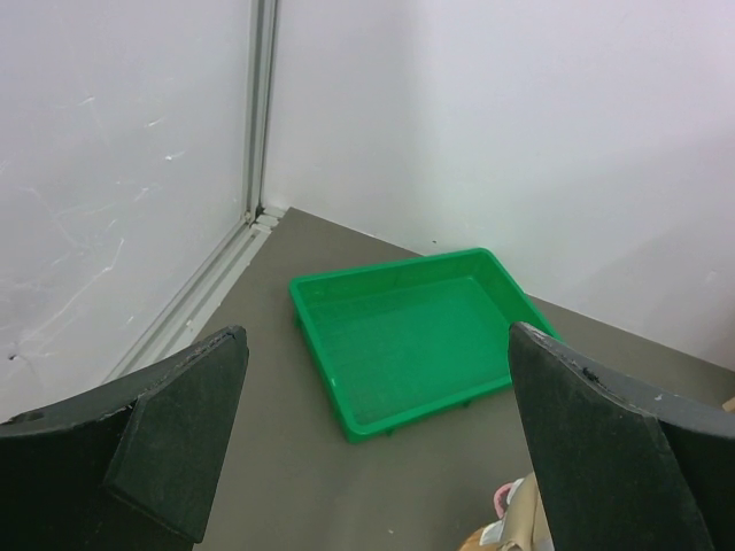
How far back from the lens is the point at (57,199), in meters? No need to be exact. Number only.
0.40
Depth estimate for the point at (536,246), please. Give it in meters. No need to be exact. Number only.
0.77
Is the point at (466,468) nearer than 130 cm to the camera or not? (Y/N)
Y
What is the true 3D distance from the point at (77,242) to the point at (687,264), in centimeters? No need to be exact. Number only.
85
